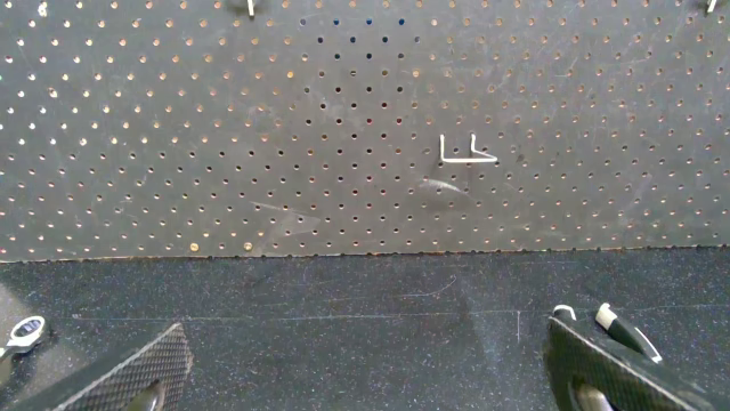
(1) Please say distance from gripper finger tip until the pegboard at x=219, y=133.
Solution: 10.8 inches
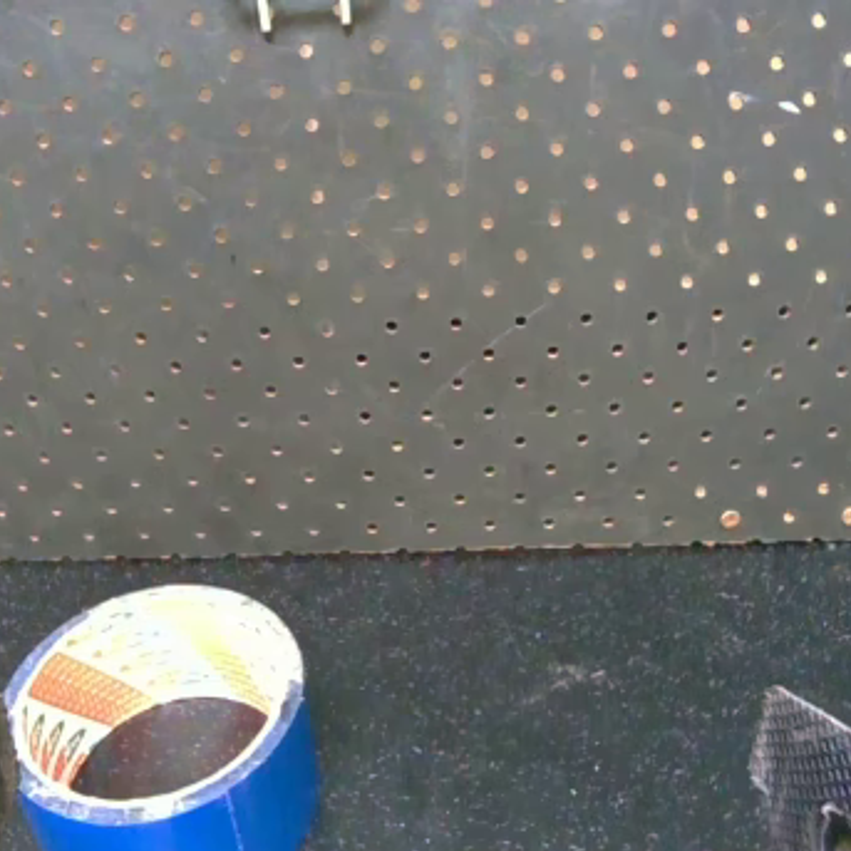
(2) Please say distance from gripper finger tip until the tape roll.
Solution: 5.6 inches
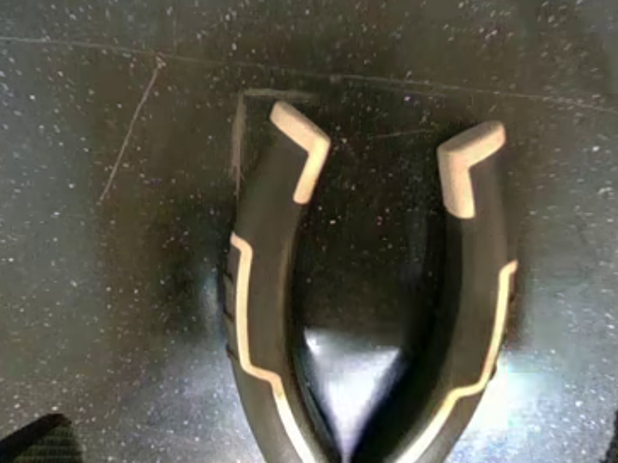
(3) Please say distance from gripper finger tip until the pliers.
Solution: 1.0 inches
